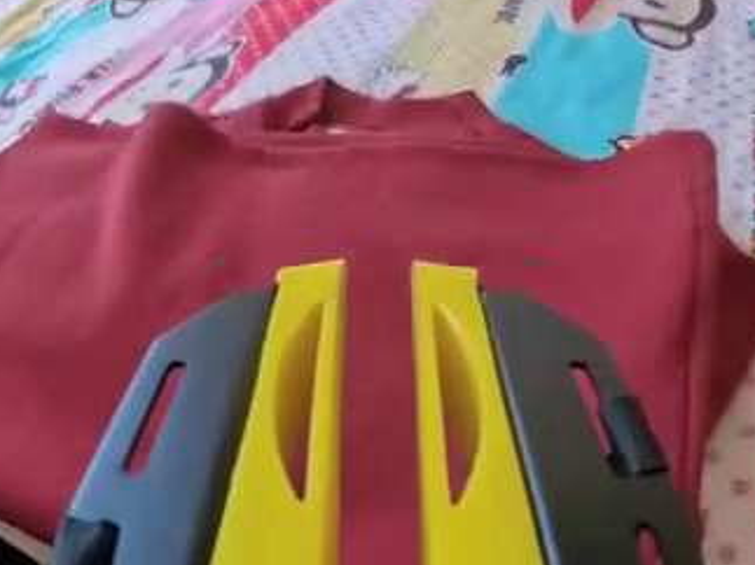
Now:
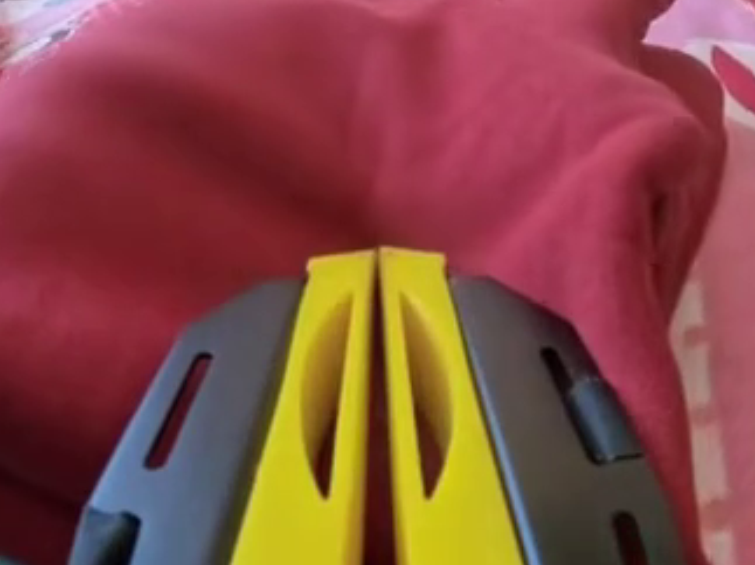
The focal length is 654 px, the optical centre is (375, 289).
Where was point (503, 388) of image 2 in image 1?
moved
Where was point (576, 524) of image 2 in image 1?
moved
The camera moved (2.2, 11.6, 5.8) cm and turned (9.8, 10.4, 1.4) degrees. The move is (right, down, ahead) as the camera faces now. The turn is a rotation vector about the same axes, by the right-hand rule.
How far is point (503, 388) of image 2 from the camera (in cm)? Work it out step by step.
In image 1: it moved, so can't triangulate
Depth ~ 9.0 cm
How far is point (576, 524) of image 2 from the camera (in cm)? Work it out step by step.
In image 1: it moved, so can't triangulate
Depth ~ 7.2 cm
